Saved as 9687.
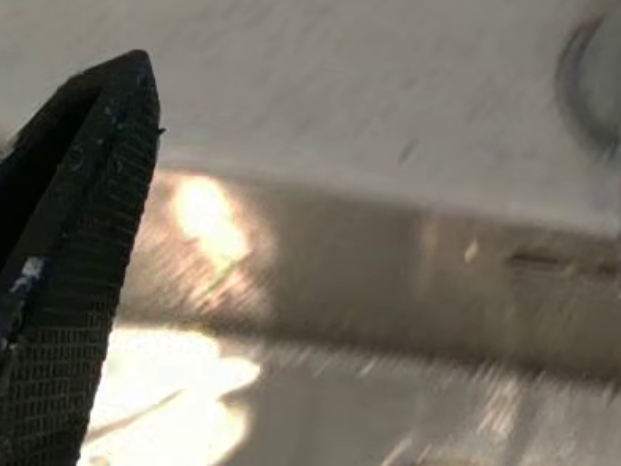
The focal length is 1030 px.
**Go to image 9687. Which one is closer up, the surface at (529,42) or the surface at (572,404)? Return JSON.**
{"value": "surface at (529,42)"}

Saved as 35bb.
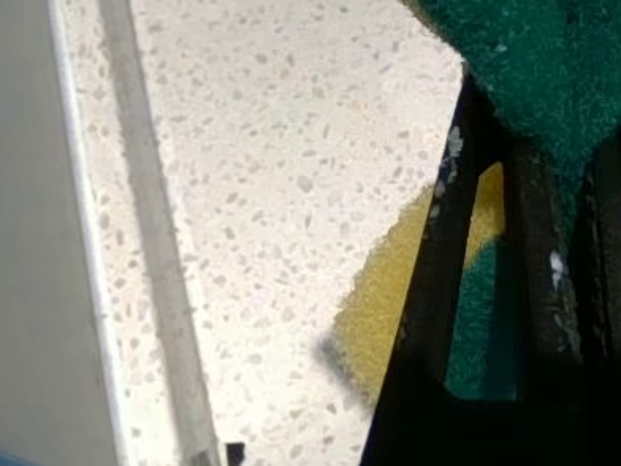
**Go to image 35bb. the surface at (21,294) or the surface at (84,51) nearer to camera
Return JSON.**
{"value": "surface at (21,294)"}

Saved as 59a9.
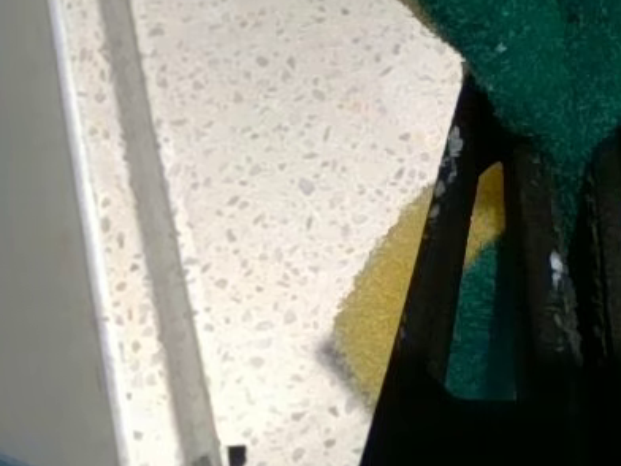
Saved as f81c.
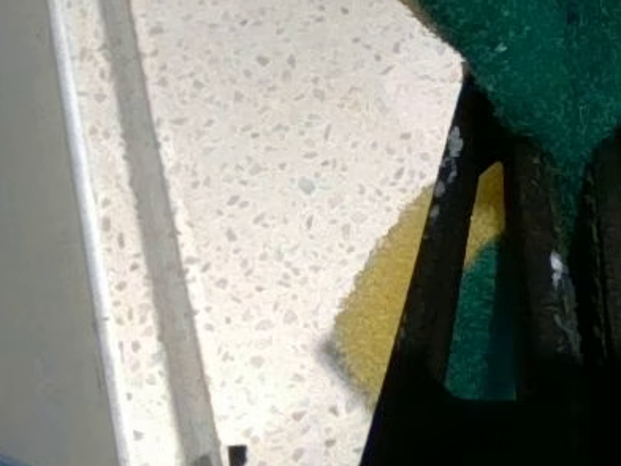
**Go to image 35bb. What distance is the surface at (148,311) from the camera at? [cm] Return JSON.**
{"value_cm": 29.4}

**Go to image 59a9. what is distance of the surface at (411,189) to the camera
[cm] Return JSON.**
{"value_cm": 34.4}

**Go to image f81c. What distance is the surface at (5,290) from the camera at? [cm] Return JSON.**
{"value_cm": 23.5}

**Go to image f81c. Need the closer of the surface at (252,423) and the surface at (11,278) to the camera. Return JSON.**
{"value": "surface at (11,278)"}

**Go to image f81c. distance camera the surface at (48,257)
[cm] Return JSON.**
{"value_cm": 26.9}

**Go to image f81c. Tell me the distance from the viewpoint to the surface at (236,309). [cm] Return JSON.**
{"value_cm": 33.7}

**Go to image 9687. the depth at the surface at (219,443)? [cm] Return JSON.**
{"value_cm": 53.4}

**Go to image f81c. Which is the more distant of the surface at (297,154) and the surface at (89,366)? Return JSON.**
{"value": "surface at (297,154)"}

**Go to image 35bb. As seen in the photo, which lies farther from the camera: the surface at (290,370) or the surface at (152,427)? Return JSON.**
{"value": "surface at (290,370)"}

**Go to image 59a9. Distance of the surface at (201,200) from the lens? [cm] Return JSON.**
{"value_cm": 35.9}

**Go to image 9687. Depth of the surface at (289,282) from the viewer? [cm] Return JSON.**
{"value_cm": 45.5}

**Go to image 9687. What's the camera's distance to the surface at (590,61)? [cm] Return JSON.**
{"value_cm": 34.2}

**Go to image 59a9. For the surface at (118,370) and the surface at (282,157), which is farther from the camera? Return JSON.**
{"value": "surface at (282,157)"}

